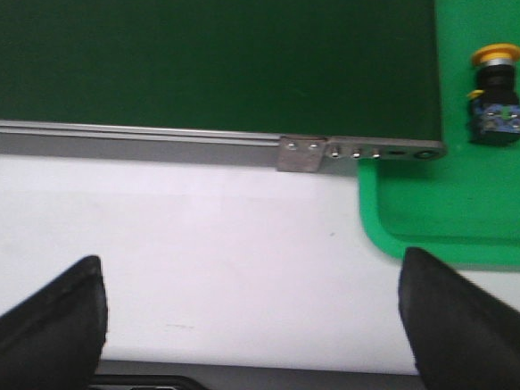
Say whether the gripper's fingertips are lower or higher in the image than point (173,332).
higher
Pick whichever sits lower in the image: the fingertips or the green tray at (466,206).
the fingertips
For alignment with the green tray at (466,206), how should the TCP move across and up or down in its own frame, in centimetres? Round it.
17 centimetres right, 8 centimetres down
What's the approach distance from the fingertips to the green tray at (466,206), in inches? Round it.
9 inches
